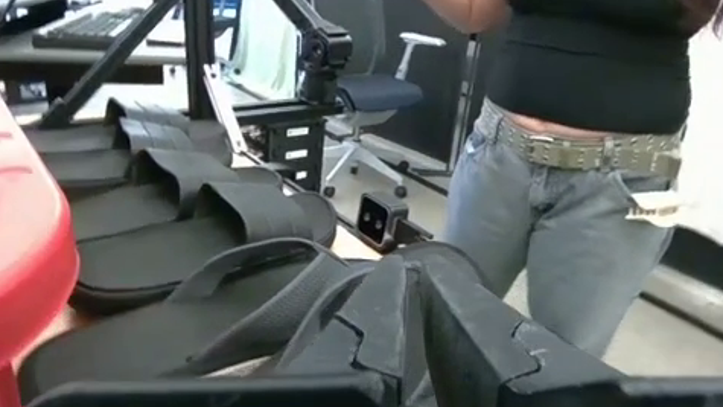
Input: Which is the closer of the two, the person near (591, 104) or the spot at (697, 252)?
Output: the person near (591, 104)
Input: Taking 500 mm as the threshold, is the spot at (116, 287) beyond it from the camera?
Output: no
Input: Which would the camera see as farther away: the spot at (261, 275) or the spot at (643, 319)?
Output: the spot at (643, 319)
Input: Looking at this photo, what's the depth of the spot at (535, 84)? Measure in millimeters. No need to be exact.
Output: 753 mm
